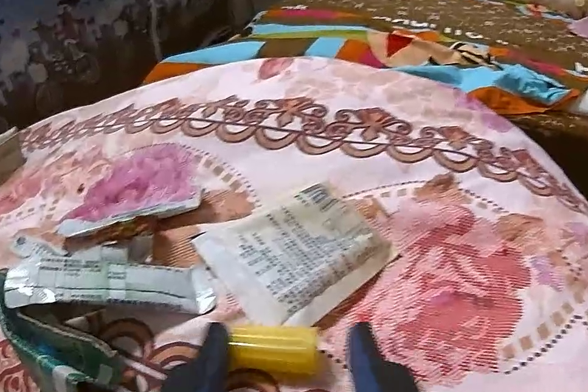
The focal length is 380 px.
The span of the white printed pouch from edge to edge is 63 mm.
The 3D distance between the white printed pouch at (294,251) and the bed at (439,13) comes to 1204 mm.
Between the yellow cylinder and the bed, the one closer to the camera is the yellow cylinder.
